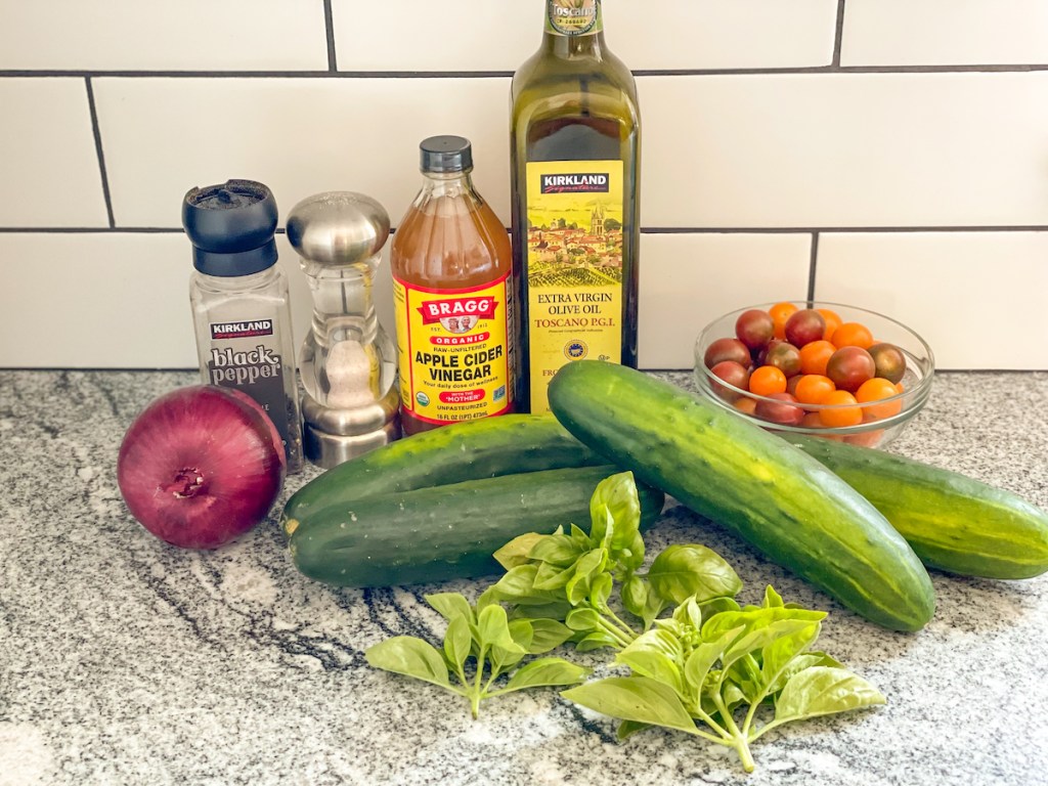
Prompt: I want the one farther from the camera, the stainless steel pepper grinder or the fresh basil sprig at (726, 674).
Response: The stainless steel pepper grinder

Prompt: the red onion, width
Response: Approx. 3.7 inches

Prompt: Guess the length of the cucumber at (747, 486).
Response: Approx. 9.3 inches

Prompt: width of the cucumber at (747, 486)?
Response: Approx. 2.2 inches

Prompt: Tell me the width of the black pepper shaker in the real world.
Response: Approx. 2.3 inches

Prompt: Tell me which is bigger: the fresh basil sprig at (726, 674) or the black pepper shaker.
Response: The black pepper shaker

